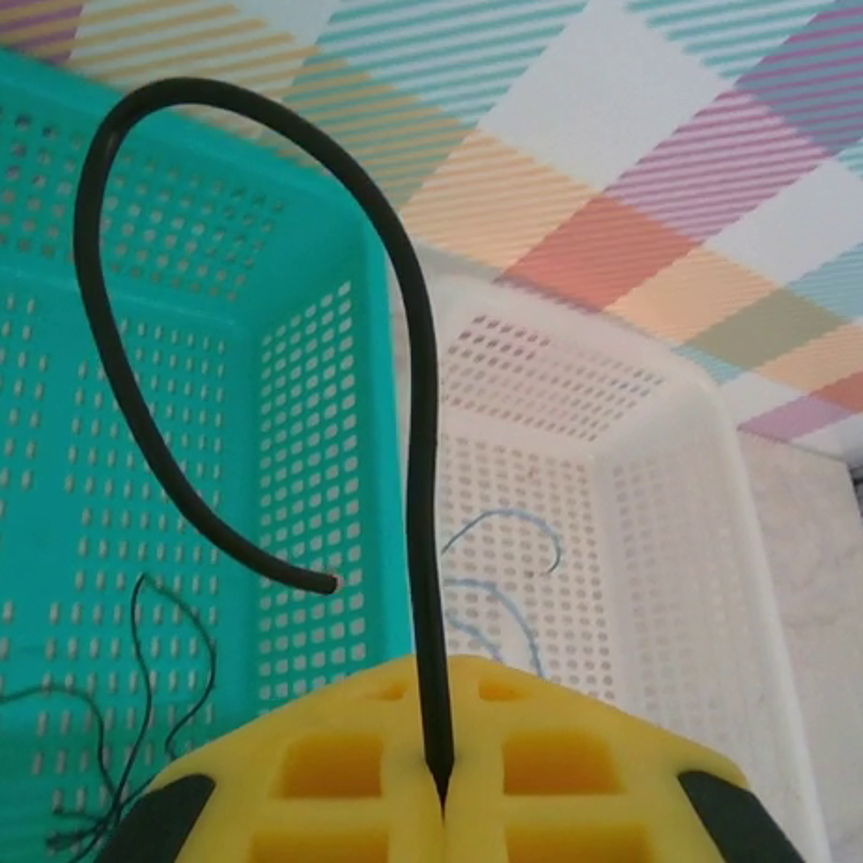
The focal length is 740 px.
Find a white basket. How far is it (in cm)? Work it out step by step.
Pixel: (574, 423)
Opposite edges: (509, 598), (760, 542)
Size in pixels = √((760 − 509)² + (598 − 542)²) = 257 px
Real size ≈ 16.6 cm
Depth = focal length × real size / size in pixels = 740 × 16.6 / 257 = 47.8 cm
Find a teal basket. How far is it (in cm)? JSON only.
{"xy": [10, 512], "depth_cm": 32.7}
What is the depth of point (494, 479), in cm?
49.6
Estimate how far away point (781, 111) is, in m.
0.360
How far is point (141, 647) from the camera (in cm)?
33.6
